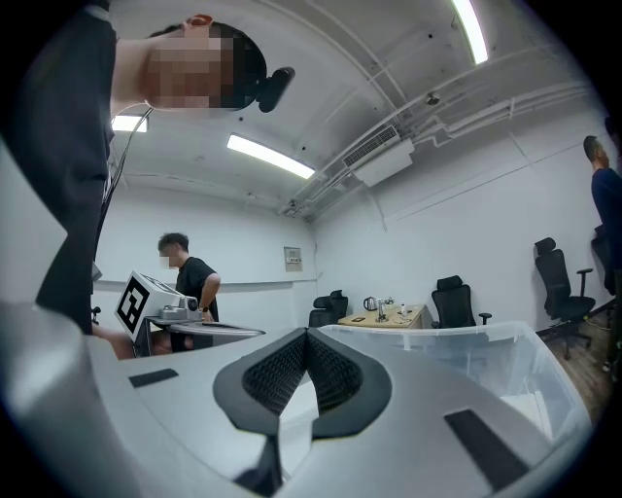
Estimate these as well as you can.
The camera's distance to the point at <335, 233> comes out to 10.4 ft.
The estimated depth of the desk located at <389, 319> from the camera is 4.8 ft.
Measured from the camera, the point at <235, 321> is 6.8 ft away.
